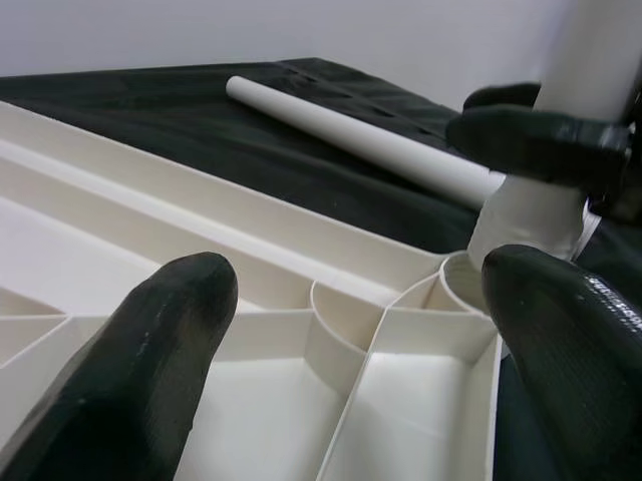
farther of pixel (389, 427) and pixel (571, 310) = pixel (389, 427)
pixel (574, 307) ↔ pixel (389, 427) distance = 0.114 meters
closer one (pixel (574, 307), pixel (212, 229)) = pixel (574, 307)
